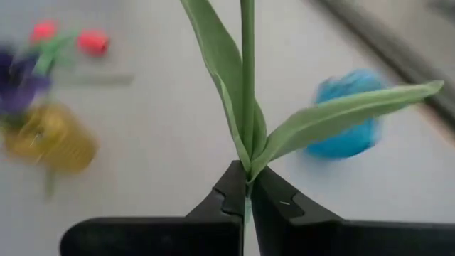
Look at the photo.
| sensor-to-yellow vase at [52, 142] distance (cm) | 25.5 |
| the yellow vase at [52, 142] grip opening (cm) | 9.2 |
